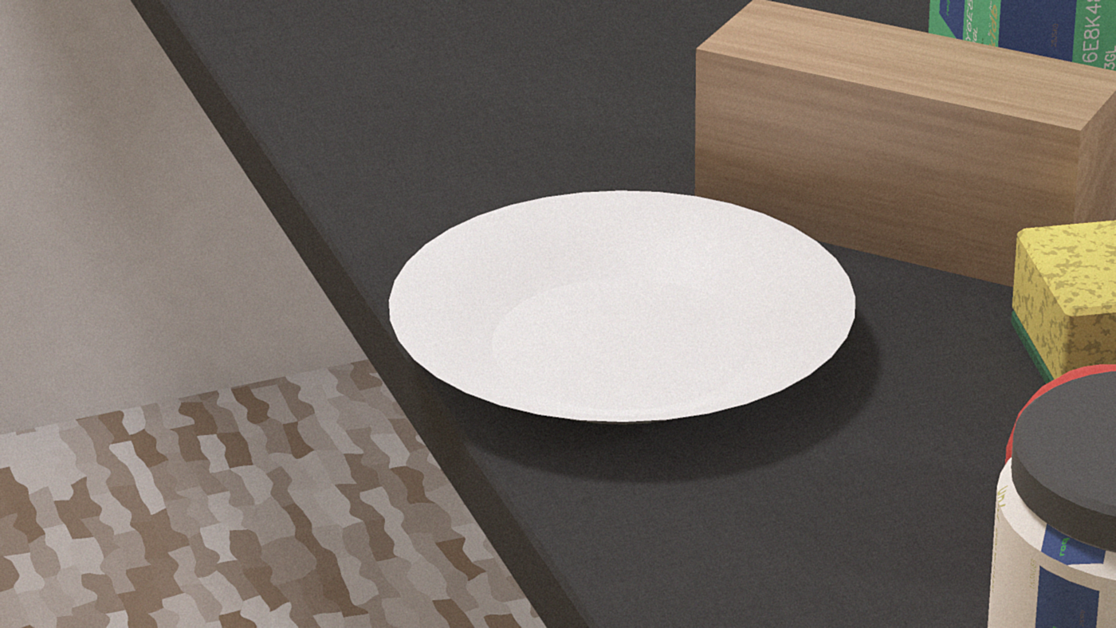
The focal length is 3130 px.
Where along the depth axis is the plate located at (622, 306), counting from the camera?
46.0 inches from the camera.

ok so the surface at (207, 501) and the surface at (602, 472), which one is further away from the camera in this shot
The surface at (207, 501) is the more distant one.

How far is the surface at (652, 194) from the surface at (1030, 351)?
Close to 6.4 inches.

How far does the camera sit from the surface at (768, 209)?
The camera is 48.2 inches from the surface at (768, 209).

